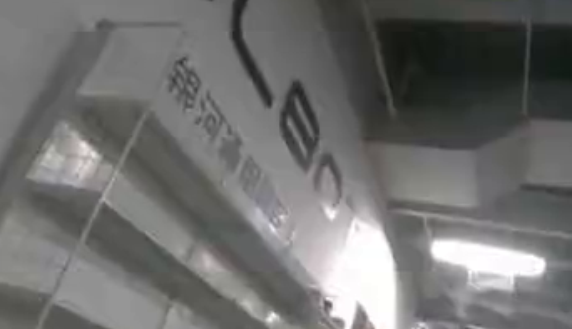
Query: Estimate depth: point (89, 141). Use meters. Round it. Number only.
Result: 1.7
Query: Judge whether point (310, 219) lies more than 5 m away from the camera. True or false?
Result: false
Query: Estimate the distance from the camera to point (390, 137). Use meters. Round it. Number only.
Result: 3.6
